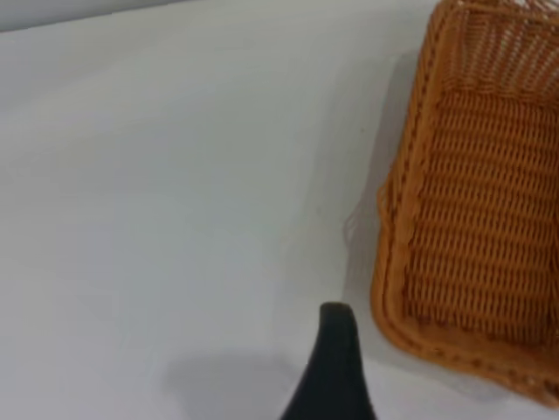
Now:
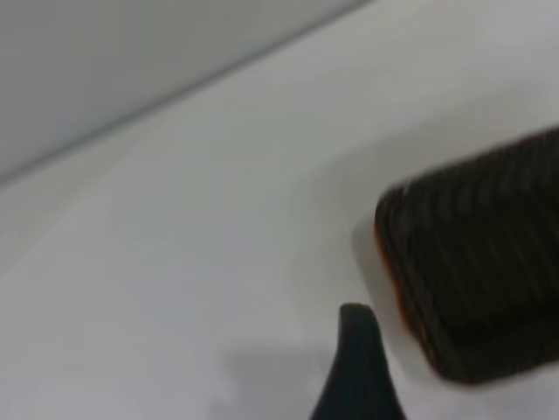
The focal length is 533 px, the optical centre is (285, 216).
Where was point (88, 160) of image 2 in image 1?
[115, 30]
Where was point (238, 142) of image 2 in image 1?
[301, 60]
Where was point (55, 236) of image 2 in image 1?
[47, 105]
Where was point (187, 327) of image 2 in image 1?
[176, 259]
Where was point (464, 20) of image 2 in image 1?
out of view
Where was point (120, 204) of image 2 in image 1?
[137, 91]
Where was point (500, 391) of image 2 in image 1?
out of view
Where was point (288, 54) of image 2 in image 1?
out of view
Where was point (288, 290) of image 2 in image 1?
[315, 250]
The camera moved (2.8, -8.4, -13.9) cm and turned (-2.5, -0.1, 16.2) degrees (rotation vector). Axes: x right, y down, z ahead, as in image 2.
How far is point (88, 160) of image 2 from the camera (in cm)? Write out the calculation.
Same point in image 1: (115, 30)
Lens distortion: small
Corrected for the turn = (115, 30) rotated by (2.5, 0.1, -16.2) degrees = (65, 60)
Disparity in y = 60 - 160 = -100 px
Pixels from centre = 60 - 216 = -156 px
Depth = (focal length * move down - pixels from centre * move ahead) / disparity = (533 * (-8.4) - (-156) * (-13.9)) / (-100) = (-4477.2 - 2168.4) / (-100) = -6645.6 / (-100) = 66.5 cm
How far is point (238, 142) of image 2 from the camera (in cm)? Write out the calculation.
Same point in image 1: (301, 60)
Lens distortion: small
Corrected for the turn = (301, 60) rotated by (2.5, 0.1, -16.2) degrees = (254, 36)
Disparity in y = 36 - 142 = -106 px
Pixels from centre = 36 - 216 = -180 px
Depth = (focal length * move down - pixels from centre * move ahead) / disparity = (533 * (-8.4) - (-180) * (-13.9)) / (-106) = (-4477.2 - 2502) / (-106) = -6979.2 / (-106) = 65.8 cm
